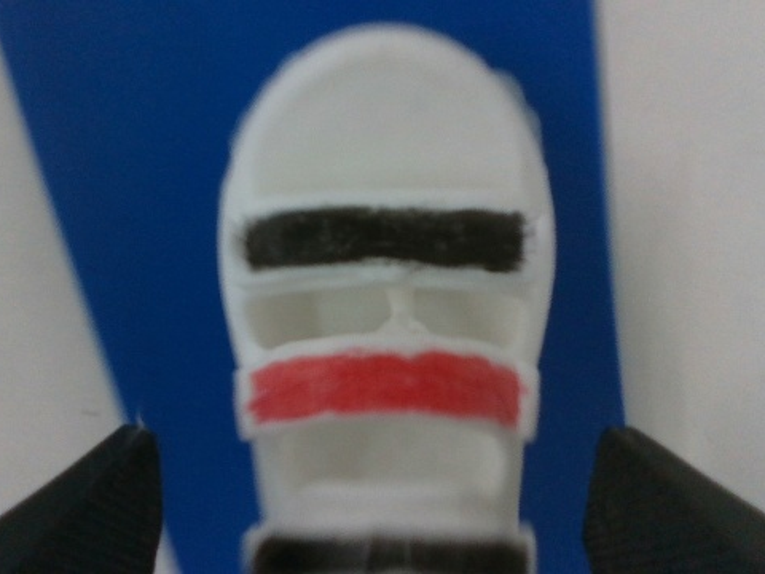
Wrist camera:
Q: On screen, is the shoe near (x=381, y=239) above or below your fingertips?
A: above
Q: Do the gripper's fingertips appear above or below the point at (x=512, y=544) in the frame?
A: above
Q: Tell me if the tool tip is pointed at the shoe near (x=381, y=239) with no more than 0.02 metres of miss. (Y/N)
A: N
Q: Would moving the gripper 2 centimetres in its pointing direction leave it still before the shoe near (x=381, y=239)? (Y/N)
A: N
